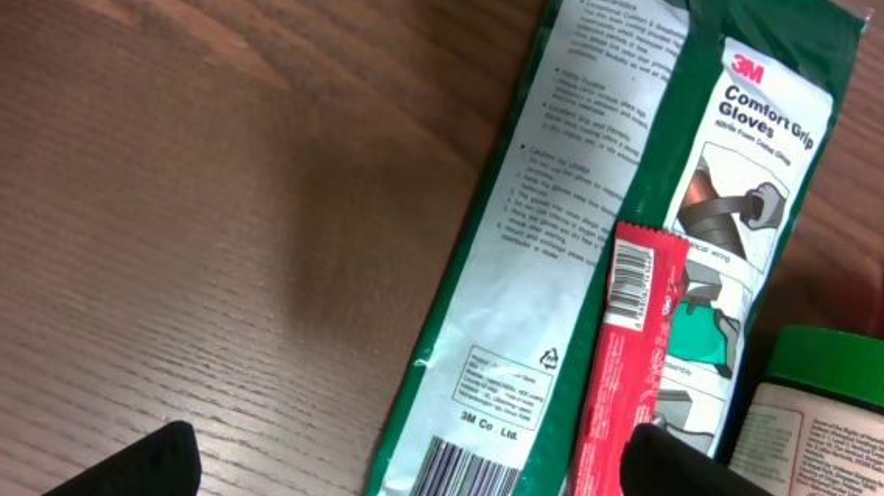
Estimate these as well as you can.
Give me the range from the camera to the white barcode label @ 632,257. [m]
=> 0.195 metres
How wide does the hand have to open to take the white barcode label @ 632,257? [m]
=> 0.015 metres
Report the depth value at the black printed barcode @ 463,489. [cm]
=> 19.1 centimetres
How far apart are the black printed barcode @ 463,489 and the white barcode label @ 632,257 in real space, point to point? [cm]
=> 11.0 centimetres
